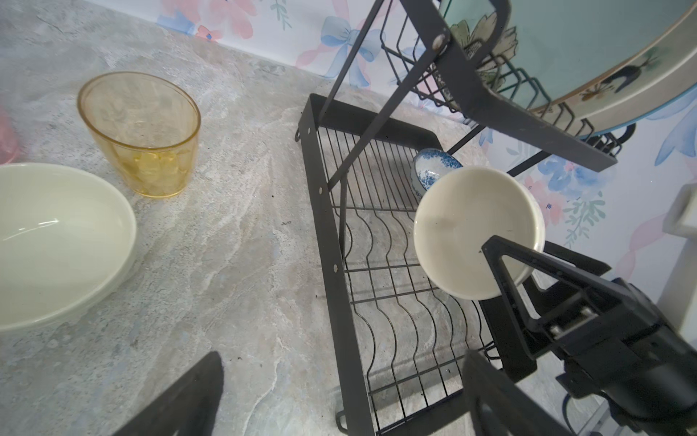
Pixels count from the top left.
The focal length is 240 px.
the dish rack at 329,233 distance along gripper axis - 18.8 cm
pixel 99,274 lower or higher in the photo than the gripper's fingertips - higher
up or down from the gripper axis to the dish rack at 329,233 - down
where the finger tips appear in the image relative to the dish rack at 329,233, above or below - below
